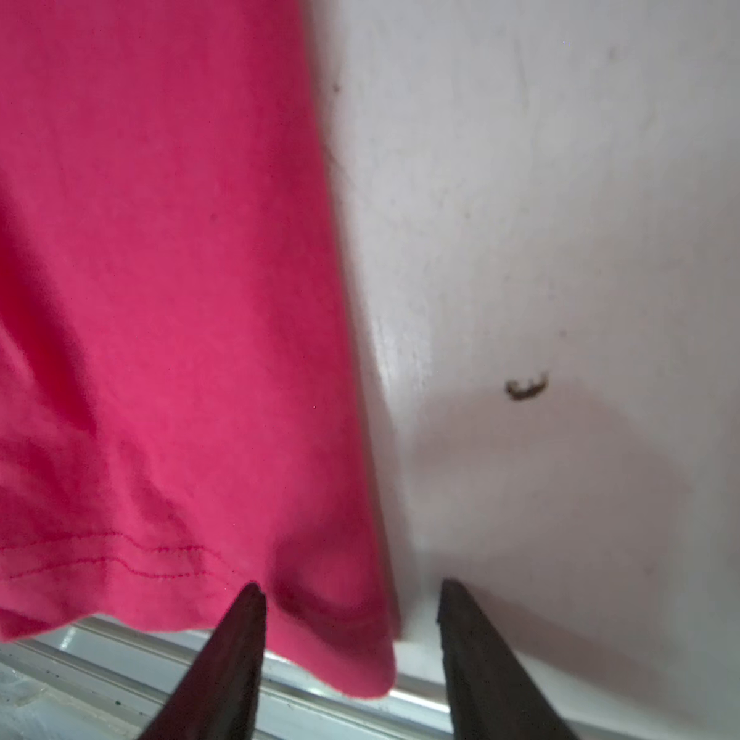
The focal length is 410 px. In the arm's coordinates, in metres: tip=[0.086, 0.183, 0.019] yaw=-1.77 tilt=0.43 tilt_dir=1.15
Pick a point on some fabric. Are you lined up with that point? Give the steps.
Fabric: at (61, 260)
Where the gripper would land: (351, 594)
Gap right in the image ≈ -0.073 m
Gap up in the image ≈ 0.068 m
Image right, in the arm's axes = (cos(yaw), sin(yaw)) = (cos(-1.77), sin(-1.77)) = (-0.198, -0.980)
Image up, in the arm's axes = (-sin(yaw), cos(yaw)) = (0.980, -0.198)
Move = gap right · image right + gap up · image up = -0.073 · (-0.198, -0.980) + 0.068 · (0.980, -0.198) = (0.081, 0.058) m
Target = tip + move = (0.086, 0.183) + (0.081, 0.058) = (0.167, 0.241) m
Distance to move = √(0.081² + 0.058²) = 0.100 m
Lined up (within 0.02 m)? 0.100 ≥ 0.02, so no
